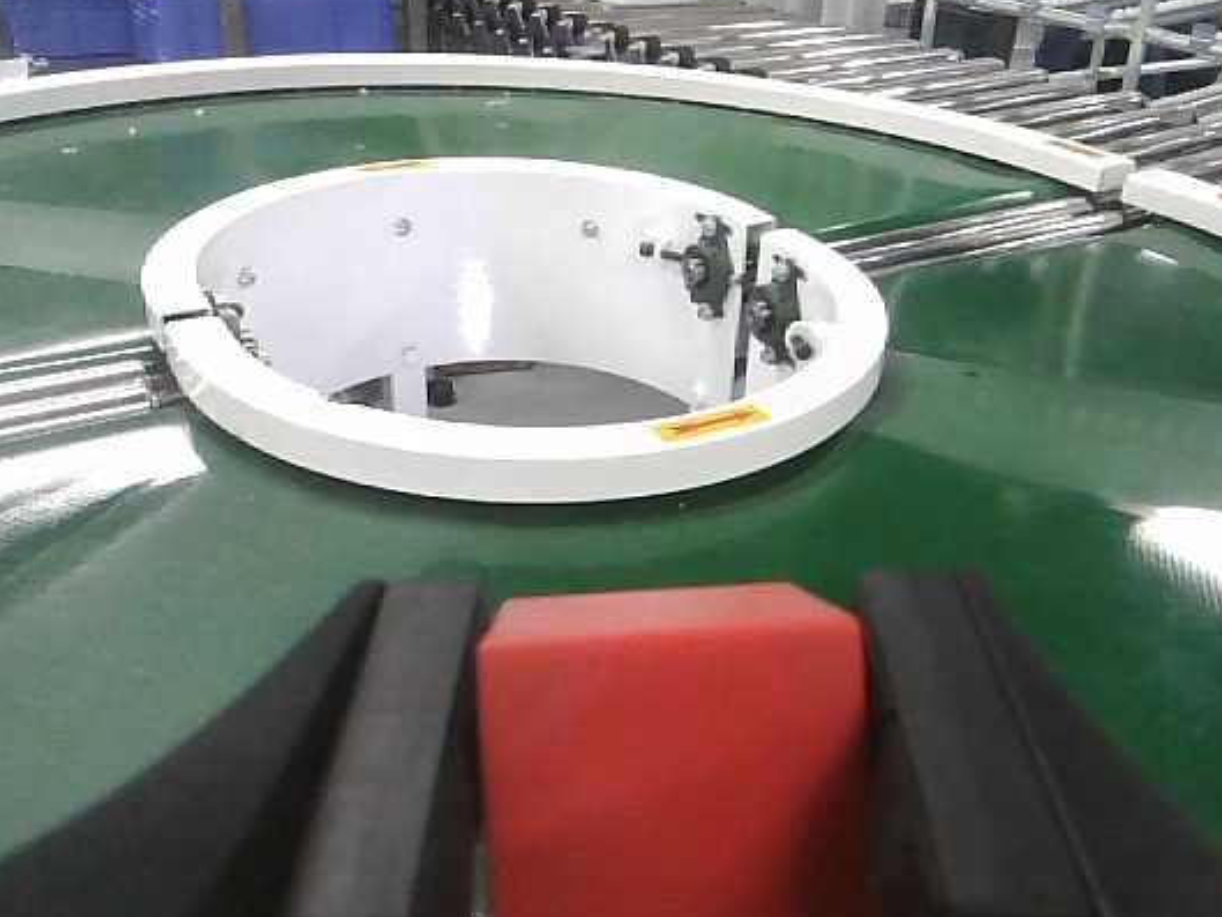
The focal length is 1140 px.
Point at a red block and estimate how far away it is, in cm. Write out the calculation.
Pixel: (675, 758)
Endpoints: (486, 792), (862, 772)
Size in the image = √((862 − 486)² + (792 − 772)²) = 377 px
Real size ≈ 3.5 cm
Depth = focal length × real size ÷ size in the image = 1140 × 3.5 ÷ 377 = 10.6 cm
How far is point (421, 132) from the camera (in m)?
1.48
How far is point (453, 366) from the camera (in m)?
1.31
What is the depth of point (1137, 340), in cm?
100.0
